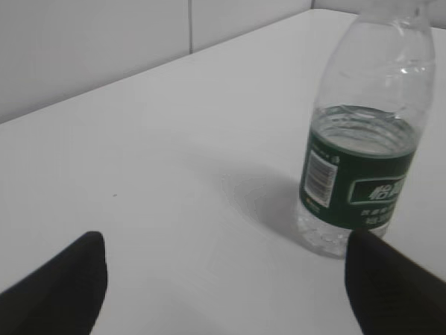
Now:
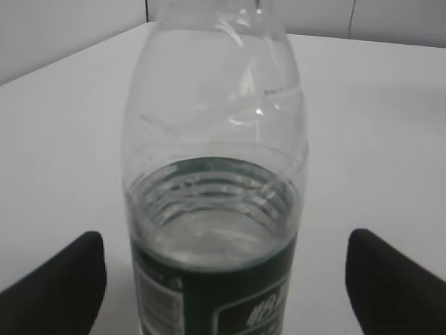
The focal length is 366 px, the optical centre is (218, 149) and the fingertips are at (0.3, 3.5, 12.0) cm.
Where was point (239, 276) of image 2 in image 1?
[373, 162]
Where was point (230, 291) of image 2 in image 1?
[365, 171]
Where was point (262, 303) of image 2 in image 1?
[381, 186]
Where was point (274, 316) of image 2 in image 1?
[387, 202]
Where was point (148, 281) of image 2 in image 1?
[317, 159]
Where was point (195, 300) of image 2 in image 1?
[344, 171]
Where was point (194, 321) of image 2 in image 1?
[339, 184]
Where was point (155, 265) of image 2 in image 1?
[325, 149]
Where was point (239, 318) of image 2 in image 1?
[366, 192]
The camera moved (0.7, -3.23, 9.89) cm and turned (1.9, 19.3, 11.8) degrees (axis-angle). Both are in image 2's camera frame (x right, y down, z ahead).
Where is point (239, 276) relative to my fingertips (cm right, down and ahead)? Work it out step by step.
Match in image 1: (373, 162)
Lens distortion: small
Without the rotation = (373, 162) rotated by (-1.9, -19.3, -11.8) degrees = (243, 155)
Disparity in y = 155 - 276 = -121 px
Pixels from centre = 155 - 149 = 6 px
Depth = (focal length * move down - pixels from centre * move ahead) / disparity = (366 * (-3.23) - 6 * 9.89) / (-121) = (-1182.18 - 59.34) / (-121) = -1241.52 / (-121) = 10.3 cm
Right of the camera = (x - centre x) * depth / focal length = (239 - 218) * 10.3 / 366 = 0.6 cm
Down from the camera = (y - centre y) * depth / focal length = (276 - 149) * 10.3 / 366 = 3.6 cm
From the fingertips = (right, down, depth) - fingertips = (0.6, 3.6, 10.3) - (0.3, 3.5, 12.0) = (0.3, 0.1, -1.7) cm
Is that point where the fingertips would close? yes
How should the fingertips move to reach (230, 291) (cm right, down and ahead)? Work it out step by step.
Match in image 1: (365, 171)
Lens distortion: small
Without the rotation = (365, 171) rotated by (-1.9, -19.3, -11.8) degrees = (238, 165)
Disparity in y = 165 - 291 = -126 px
Pixels from centre = 165 - 149 = 16 px
Depth = (focal length * move down - pixels from centre * move ahead) / disparity = (366 * (-3.23) - 16 * 9.89) / (-126) = (-1182.18 - 158.24) / (-126) = -1340.42 / (-126) = 10.6 cm
Right of the camera = (x - centre x) * depth / focal length = (230 - 218) * 10.6 / 366 = 0.3 cm
Down from the camera = (y - centre y) * depth / focal length = (291 - 149) * 10.6 / 366 = 4.1 cm
From the fingertips = (right, down, depth) - fingertips = (0.3, 4.1, 10.6) - (0.3, 3.5, 12.0) = (0.0, 0.6, -1.4) cm
Is that point where the fingertips would close? yes
